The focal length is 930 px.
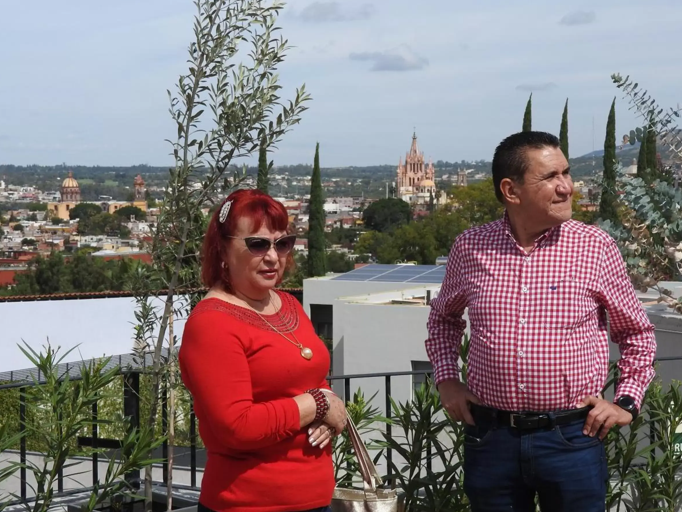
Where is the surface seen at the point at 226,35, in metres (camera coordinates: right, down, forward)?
(-0.40, -0.77, 3.23)

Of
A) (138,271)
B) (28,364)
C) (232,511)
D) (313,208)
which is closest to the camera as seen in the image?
(232,511)

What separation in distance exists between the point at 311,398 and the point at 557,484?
2.33ft

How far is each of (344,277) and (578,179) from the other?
21.7m

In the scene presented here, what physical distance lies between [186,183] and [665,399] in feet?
6.43

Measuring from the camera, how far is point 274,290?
97.4 inches

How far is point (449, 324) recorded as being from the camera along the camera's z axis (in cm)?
282

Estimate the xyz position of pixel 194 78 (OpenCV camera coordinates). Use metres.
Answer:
(-0.51, -0.62, 3.23)

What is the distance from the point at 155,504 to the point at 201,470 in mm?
4138

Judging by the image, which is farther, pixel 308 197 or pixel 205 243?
pixel 308 197

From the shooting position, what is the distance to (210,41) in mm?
3236

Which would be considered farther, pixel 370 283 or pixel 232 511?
pixel 370 283

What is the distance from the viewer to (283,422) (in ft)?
7.14

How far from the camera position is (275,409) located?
2176 mm

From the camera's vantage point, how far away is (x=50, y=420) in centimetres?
279

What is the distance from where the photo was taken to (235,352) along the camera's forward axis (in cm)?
215

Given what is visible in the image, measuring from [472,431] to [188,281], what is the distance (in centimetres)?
126

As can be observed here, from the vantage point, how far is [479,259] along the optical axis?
2.60m

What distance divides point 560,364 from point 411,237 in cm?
5334

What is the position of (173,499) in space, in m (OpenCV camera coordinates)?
(-0.60, 0.87, 3.36)

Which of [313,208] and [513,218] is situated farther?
[313,208]

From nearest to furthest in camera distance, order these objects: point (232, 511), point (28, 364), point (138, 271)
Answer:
point (232, 511)
point (138, 271)
point (28, 364)

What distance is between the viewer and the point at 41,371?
288 centimetres
